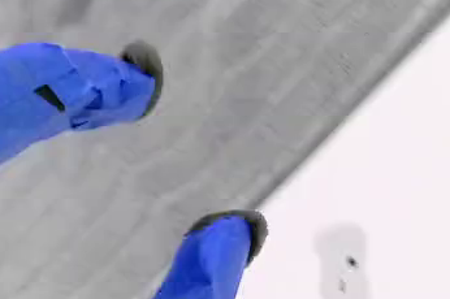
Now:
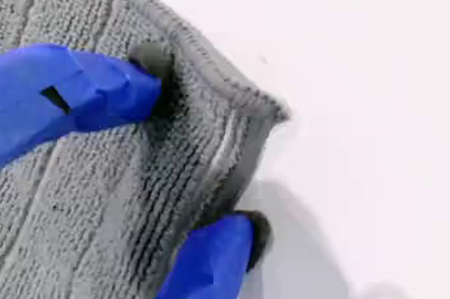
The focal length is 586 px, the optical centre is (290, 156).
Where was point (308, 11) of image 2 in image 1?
out of view
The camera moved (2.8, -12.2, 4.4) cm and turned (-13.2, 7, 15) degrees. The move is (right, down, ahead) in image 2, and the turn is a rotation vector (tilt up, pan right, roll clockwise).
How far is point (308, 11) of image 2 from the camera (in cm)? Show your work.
Same point in image 1: out of view, so can't triangulate
Estimated depth ≈ 13.5 cm
